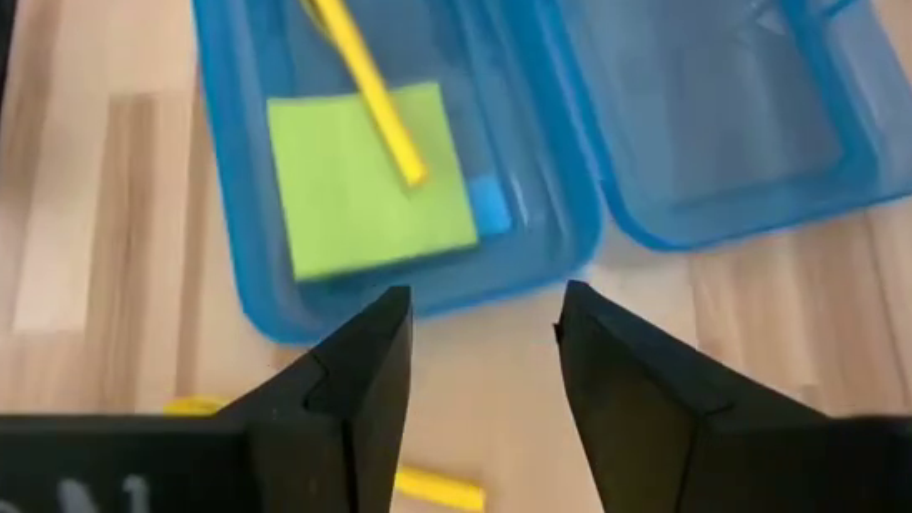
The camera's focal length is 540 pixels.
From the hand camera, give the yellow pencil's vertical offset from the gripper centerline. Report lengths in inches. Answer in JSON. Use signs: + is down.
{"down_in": -1.3}
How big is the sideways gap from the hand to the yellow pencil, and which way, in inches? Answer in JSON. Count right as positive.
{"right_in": -1.7}
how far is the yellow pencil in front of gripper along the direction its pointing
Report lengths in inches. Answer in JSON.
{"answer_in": 5.8}
